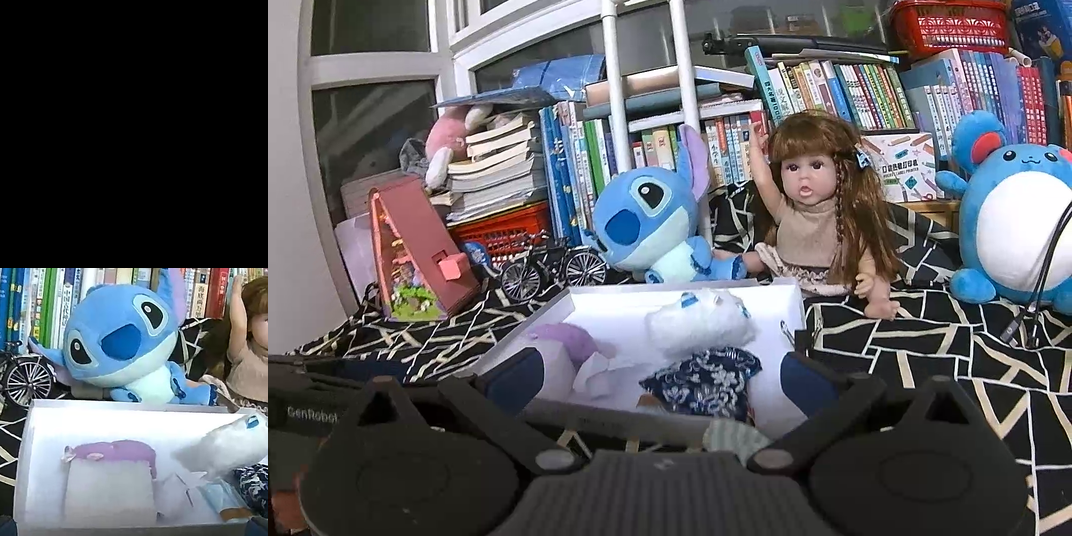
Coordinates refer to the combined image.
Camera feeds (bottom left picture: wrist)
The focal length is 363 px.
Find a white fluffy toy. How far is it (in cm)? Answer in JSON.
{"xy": [225, 444], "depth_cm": 32.8}
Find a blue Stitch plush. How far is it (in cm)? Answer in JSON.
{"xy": [126, 345], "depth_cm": 40.9}
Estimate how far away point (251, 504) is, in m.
0.30
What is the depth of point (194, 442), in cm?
43.1
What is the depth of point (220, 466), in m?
0.33
